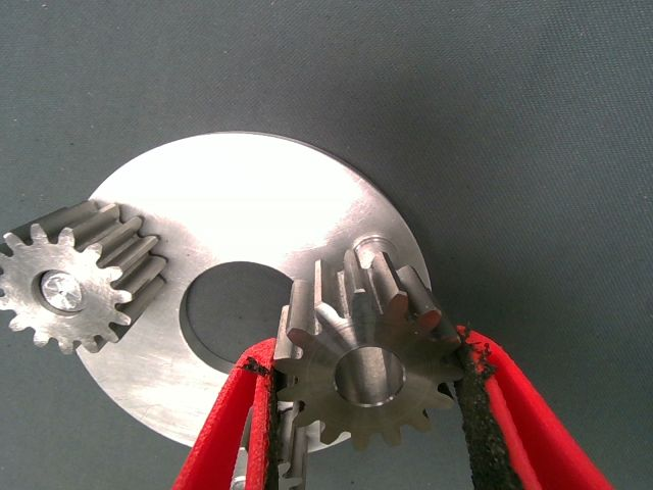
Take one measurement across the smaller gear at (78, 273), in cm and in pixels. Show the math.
True span ≈ 4.0 cm
Edge pixels: (53, 213), (107, 341)
Span in the image = √((107 - 53)² + (341 - 213)²) = 139 px
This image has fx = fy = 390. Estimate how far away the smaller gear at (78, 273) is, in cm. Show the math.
Depth = focal length × true span / span in the image = 390 × 4.0 / 139 = 11.2 cm
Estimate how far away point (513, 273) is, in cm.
14.5
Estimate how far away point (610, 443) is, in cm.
17.5
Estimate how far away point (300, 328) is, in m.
0.079
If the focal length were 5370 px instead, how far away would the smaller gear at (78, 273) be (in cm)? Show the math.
Depth = focal length × true span / span in the image = 5370 × 4.0 / 139 = 154.5 cm
